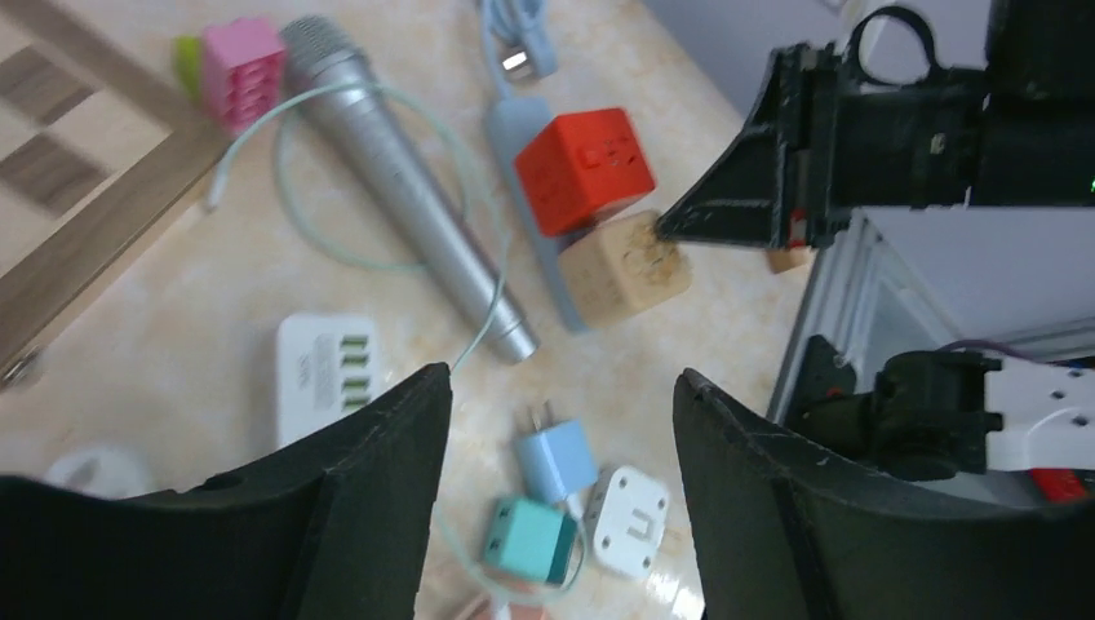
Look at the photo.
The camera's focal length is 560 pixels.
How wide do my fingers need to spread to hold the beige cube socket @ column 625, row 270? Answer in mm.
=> about 71 mm
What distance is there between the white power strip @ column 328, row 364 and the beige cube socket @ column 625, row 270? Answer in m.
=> about 0.170 m
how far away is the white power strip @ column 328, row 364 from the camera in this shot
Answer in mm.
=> about 280 mm
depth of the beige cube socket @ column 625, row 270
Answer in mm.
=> about 328 mm
